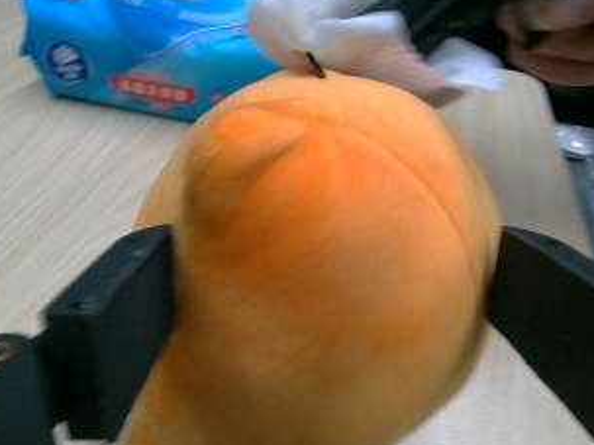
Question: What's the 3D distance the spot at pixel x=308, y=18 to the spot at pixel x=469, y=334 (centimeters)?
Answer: 9.3

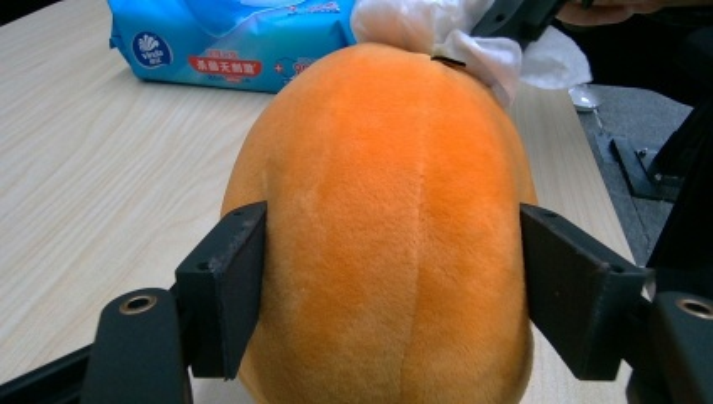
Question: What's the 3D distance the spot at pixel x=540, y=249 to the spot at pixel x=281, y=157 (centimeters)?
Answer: 6.2

